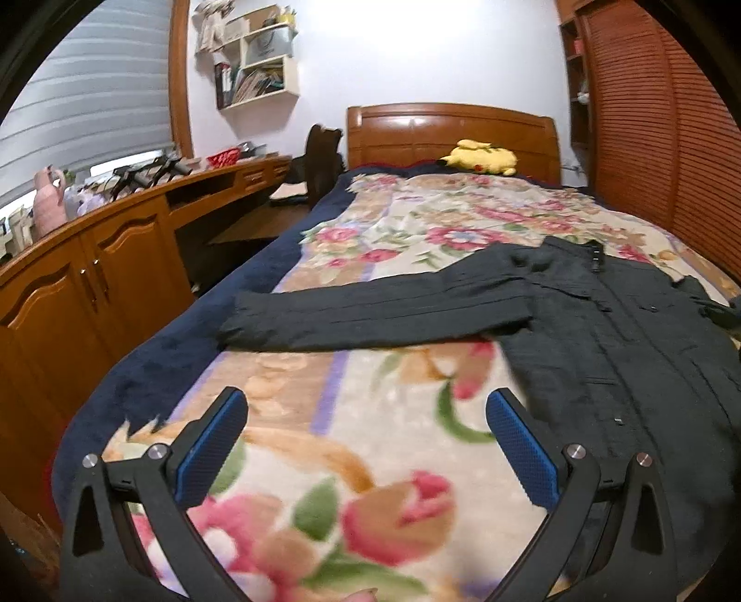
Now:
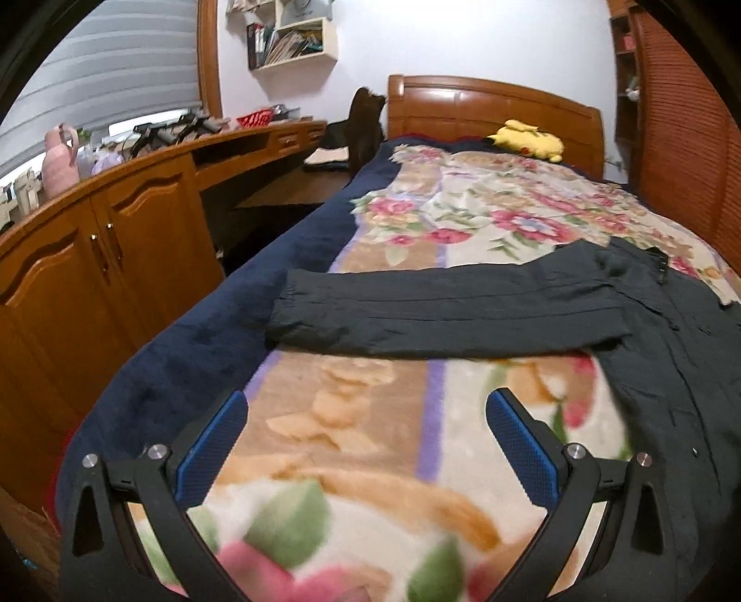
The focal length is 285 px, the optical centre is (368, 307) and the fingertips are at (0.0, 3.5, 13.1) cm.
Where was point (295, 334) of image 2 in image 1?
[236, 337]
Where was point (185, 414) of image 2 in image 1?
[156, 396]
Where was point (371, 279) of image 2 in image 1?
[302, 295]
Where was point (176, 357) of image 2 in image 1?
[151, 359]
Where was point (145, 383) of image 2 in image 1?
[128, 377]
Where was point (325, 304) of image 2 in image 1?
[262, 315]
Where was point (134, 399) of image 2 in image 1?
[119, 388]
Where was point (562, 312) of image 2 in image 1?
[465, 305]
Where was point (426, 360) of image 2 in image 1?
[334, 351]
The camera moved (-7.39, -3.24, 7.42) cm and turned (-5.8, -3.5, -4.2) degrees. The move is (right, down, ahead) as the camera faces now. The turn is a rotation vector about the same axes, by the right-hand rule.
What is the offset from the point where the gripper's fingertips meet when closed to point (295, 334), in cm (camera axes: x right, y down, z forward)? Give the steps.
Same point in image 1: (236, 337)
Lens distortion: too large to triangulate
Depth ≈ 25.8 cm
Right of the camera ≈ -6.8 cm
Down from the camera ≈ 2.4 cm
Offset = (right, down, depth) − fingertips = (-6.8, 2.4, 25.8) − (0.0, 3.5, 13.1) = (-6.8, -1.1, 12.7) cm
Would the fingertips close on that exact spot? no
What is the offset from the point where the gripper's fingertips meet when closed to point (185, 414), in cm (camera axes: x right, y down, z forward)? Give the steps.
Same point in image 1: (156, 396)
Lens distortion: large, but it mostly cancels out here
Without the rotation = (156, 396) rotated by (5.8, 3.5, 4.2) degrees = (182, 348)
Parallax in y = 348 − 414 = -66 px
Pixels from centre = 348 − 307 = 41 px
Depth = (focal length × move down − pixels from centre × move ahead) / parallax = (285 × (-3.24) − 41 × 7.42) / (-66) = (-923.4 − 304.22) / (-66) = -1227.62 / (-66) = 18.6 cm
Right of the camera ≈ -15.0 cm
Down from the camera ≈ 8.8 cm
Offset = (right, down, depth) − fingertips = (-15.0, 8.8, 18.6) − (0.0, 3.5, 13.1) = (-15.0, 5.3, 5.5) cm
Would the fingertips close on that exact spot? no
